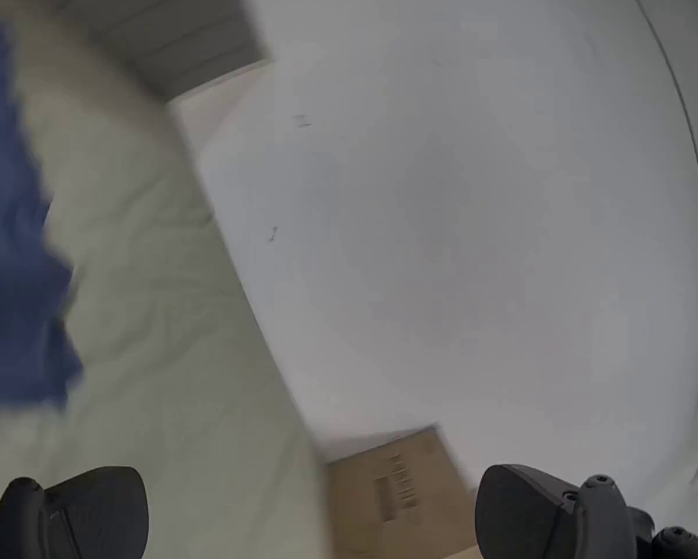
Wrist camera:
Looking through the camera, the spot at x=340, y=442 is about 122.2 cm away.
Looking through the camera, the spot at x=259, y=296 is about 110.6 cm away.
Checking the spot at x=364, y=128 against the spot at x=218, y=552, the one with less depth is the spot at x=218, y=552.
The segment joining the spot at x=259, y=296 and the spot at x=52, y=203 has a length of 83.0 cm.
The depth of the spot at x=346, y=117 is 104.9 cm.
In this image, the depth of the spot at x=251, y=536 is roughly 45.7 cm.
